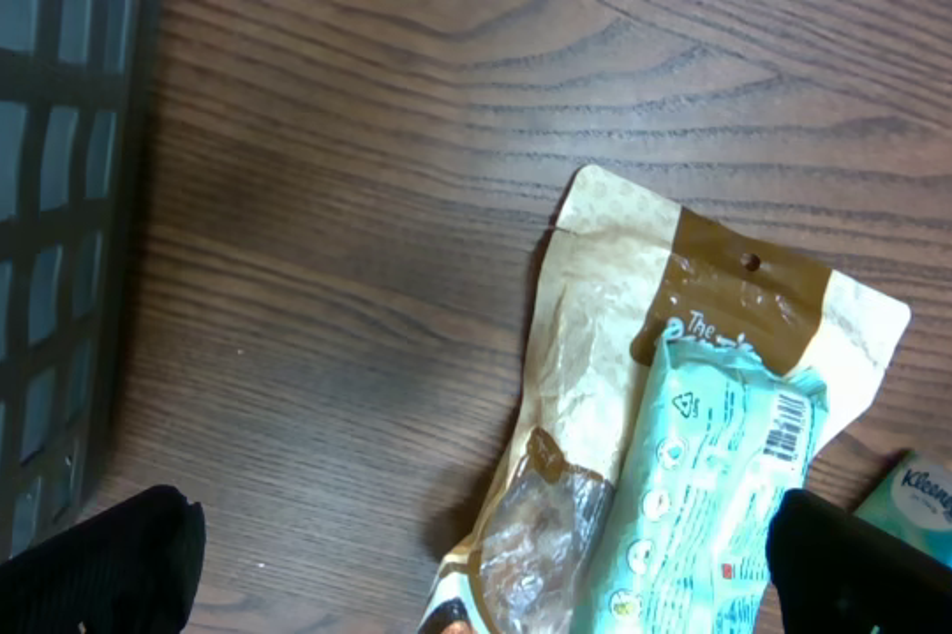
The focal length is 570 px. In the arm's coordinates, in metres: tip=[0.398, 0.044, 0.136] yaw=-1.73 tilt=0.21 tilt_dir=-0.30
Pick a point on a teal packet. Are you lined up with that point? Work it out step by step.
Teal packet: at (732, 420)
Going straight down, the gripper lands at: (454, 313)
Error right in the picture ≈ 0.100 m
Error up in the picture ≈ -0.030 m
Picture right, in the arm's axes = (cos(yaw), sin(yaw)) = (cos(-1.73), sin(-1.73)) = (-0.159, -0.987)
Picture up, in the arm's axes = (-sin(yaw), cos(yaw)) = (0.987, -0.159)
Move = error right × picture right + error up × picture up = 0.100 × (-0.159, -0.987) + (-0.030) × (0.987, -0.159) = (-0.046, -0.094) m
New position = tip + move = (0.398, 0.044) + (-0.046, -0.094) = (0.352, -0.050) m
Distance to move = √((-0.046)² + (-0.094)²) = 0.105 m
Lined up (within 0.02 m)? 0.105 ≥ 0.02, so no
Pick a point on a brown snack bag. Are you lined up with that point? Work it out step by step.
Brown snack bag: at (649, 270)
Going straight down, the gripper lands at: (454, 313)
Error right in the picture ≈ 0.073 m
Error up in the picture ≈ 0.021 m
Picture right, in the arm's axes = (cos(yaw), sin(yaw)) = (cos(-1.73), sin(-1.73)) = (-0.159, -0.987)
Picture up, in the arm's axes = (-sin(yaw), cos(yaw)) = (0.987, -0.159)
Move = error right × picture right + error up × picture up = 0.073 × (-0.159, -0.987) + 0.021 × (0.987, -0.159) = (0.009, -0.075) m
New position = tip + move = (0.398, 0.044) + (0.009, -0.075) = (0.407, -0.031) m
Distance to move = √(0.009² + (-0.075)²) = 0.076 m
Lined up (within 0.02 m)? 0.076 ≥ 0.02, so no
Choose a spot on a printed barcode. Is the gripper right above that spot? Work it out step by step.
Printed barcode: at (790, 412)
Going straight down, the gripper lands at: (454, 313)
Error right in the picture ≈ 0.126 m
Error up in the picture ≈ -0.030 m
Picture right, in the arm's axes = (cos(yaw), sin(yaw)) = (cos(-1.73), sin(-1.73)) = (-0.159, -0.987)
Picture up, in the arm's axes = (-sin(yaw), cos(yaw)) = (0.987, -0.159)
Move = error right × picture right + error up × picture up = 0.126 × (-0.159, -0.987) + (-0.030) × (0.987, -0.159) = (-0.050, -0.120) m
New position = tip + move = (0.398, 0.044) + (-0.050, -0.120) = (0.348, -0.076) m
Distance to move = √((-0.050)² + (-0.120)²) = 0.130 m
Lined up (within 0.02 m)? 0.130 ≥ 0.02, so no
